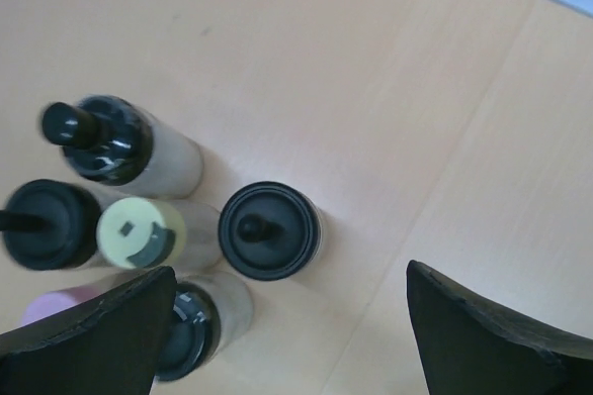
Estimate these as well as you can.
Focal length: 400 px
Which one is less far from the gripper tips: the black-capped bottle at pixel (113, 142) or the yellow-green cap at pixel (141, 230)?
The yellow-green cap.

How far do I need to slide sideways to line up with the black nozzle cap at pixel (69, 126)? Give it in centimeters.
Left by 12.6 centimeters.

How much approach distance remains between the fingertips and the black nozzle cap at pixel (69, 126)? Give it in centimeters.
10.3 centimeters.

